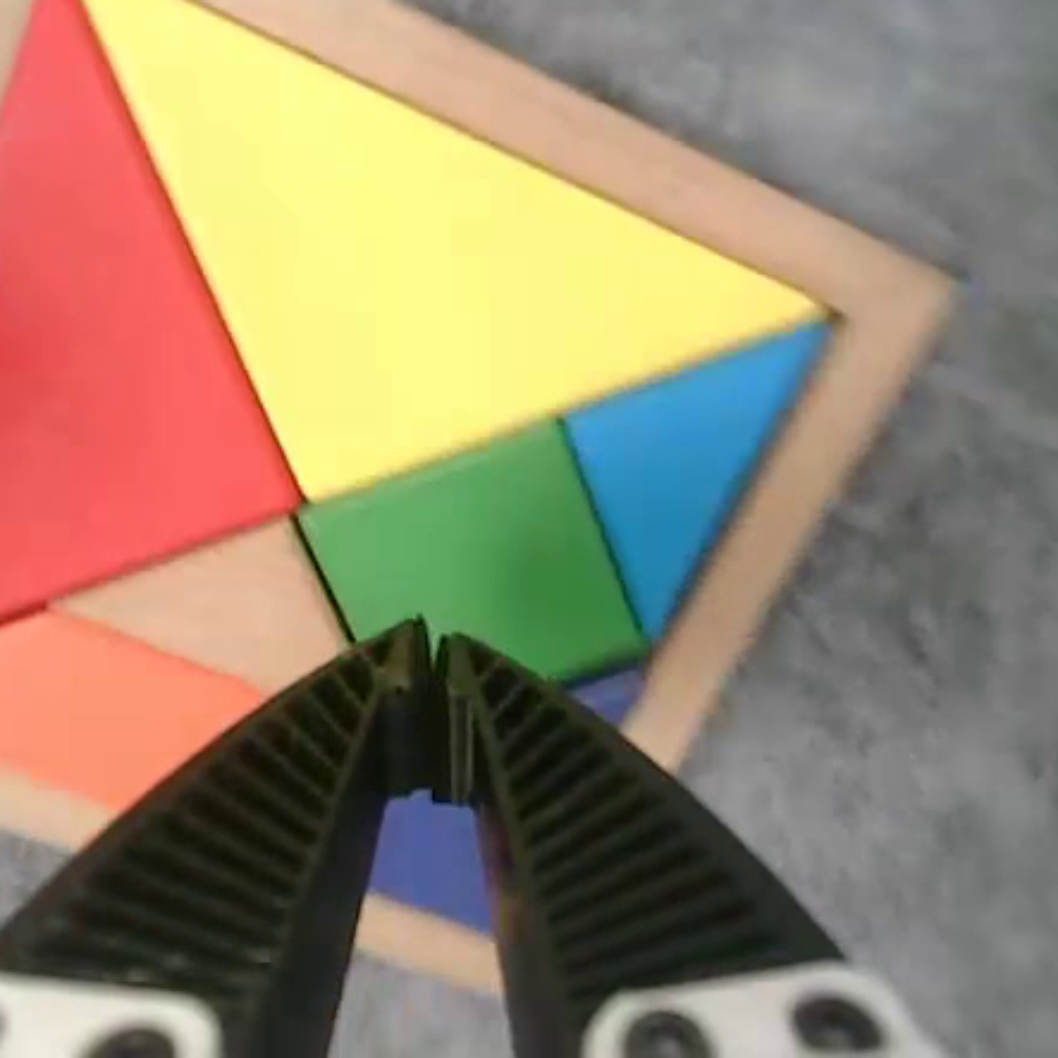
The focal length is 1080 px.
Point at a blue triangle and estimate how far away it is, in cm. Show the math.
Location: (667, 450)
Endpoints: (598, 403), (743, 486)
Apparent span = sqrt((743 - 598)**2 + (486 - 403)**2) = 167 px
Real span ~ 2.3 cm
Depth = focal length * real span / apparent span = 1080 * 2.3 / 167 = 14.9 cm
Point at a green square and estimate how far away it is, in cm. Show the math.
Location: (481, 543)
Endpoints: (348, 626), (600, 535)
Apparent span = sqrt((600 - 348)**2 + (626 - 535)**2) = 268 px
Real span ~ 3.6 cm
Depth = focal length * real span / apparent span = 1080 * 3.6 / 268 = 14.5 cm
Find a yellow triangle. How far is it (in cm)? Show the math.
Location: (423, 292)
Endpoints: (289, 457), (448, 126)
Apparent span = sqrt((448 - 289)**2 + (457 - 126)**2) = 367 px
Real span ~ 4.6 cm
Depth = focal length * real span / apparent span = 1080 * 4.6 / 367 = 13.5 cm
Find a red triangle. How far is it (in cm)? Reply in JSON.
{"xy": [84, 435], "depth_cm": 13.9}
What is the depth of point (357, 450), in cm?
14.1
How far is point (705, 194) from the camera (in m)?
0.133
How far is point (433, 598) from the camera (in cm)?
14.7
